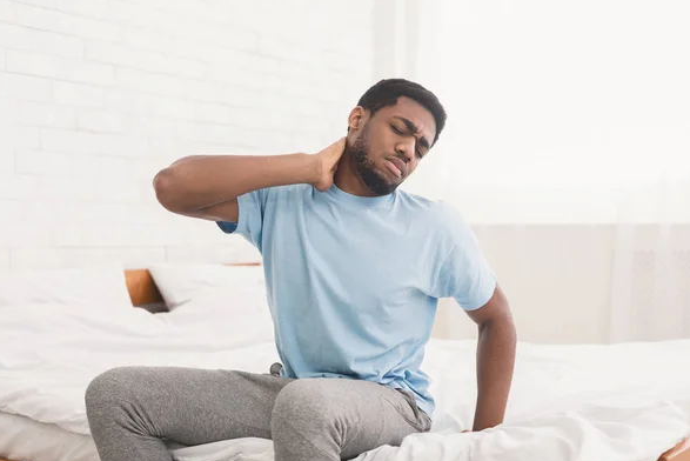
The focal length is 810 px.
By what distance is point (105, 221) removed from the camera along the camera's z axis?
290cm

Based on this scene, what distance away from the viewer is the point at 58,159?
9.06ft

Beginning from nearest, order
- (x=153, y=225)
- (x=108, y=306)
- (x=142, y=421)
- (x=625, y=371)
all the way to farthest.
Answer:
(x=142, y=421)
(x=625, y=371)
(x=108, y=306)
(x=153, y=225)

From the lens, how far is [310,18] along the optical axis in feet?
12.0

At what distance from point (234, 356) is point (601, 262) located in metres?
1.59

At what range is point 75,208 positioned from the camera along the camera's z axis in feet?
9.22

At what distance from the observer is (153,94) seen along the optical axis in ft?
10.0

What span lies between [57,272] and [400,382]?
1467 millimetres

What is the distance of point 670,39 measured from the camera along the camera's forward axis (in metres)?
3.00

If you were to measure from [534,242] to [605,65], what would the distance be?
0.78 m

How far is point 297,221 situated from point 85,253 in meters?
1.53

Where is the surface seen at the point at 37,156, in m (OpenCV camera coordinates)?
(-1.03, -0.25, 2.71)

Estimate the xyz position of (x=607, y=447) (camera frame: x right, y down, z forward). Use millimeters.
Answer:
(396, 327, 1218)

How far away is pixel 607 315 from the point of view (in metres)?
3.21

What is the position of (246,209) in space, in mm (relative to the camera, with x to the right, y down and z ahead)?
(-192, -40, 1565)

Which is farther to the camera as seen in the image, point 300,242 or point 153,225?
point 153,225

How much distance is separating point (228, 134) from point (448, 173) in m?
1.04

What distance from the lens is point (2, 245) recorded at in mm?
2627

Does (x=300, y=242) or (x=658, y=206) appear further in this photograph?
(x=658, y=206)

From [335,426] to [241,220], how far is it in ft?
1.59

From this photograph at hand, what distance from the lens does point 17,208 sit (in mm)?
2656

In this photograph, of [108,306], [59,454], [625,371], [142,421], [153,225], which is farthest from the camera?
[153,225]

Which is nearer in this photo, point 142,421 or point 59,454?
point 142,421
